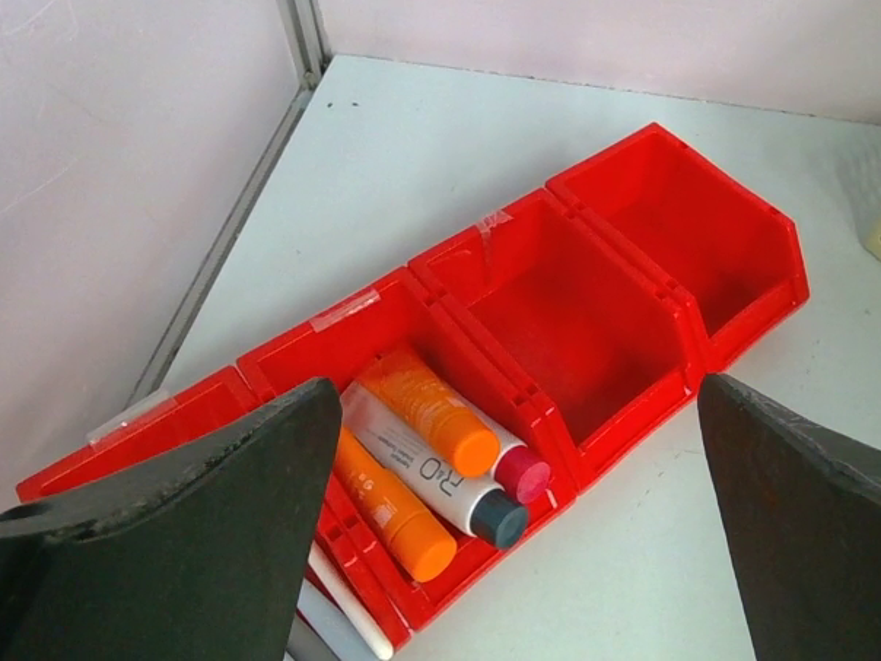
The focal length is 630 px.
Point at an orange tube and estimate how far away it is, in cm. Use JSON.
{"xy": [397, 377], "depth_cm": 40.0}
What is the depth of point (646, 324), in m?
0.431
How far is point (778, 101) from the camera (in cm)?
65.9
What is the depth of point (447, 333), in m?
0.389
